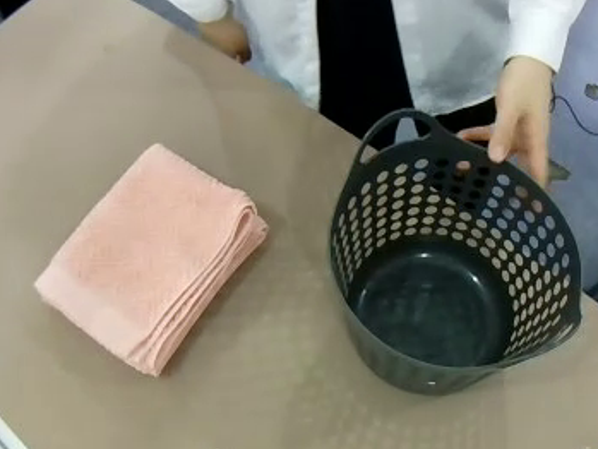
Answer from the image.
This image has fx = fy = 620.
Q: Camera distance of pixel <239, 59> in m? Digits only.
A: 0.98
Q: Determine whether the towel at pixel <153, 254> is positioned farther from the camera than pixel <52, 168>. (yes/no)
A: No.
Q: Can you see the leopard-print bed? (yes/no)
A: No.
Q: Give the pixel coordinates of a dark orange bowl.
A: Not in this picture.
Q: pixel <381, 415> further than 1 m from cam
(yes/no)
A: No.
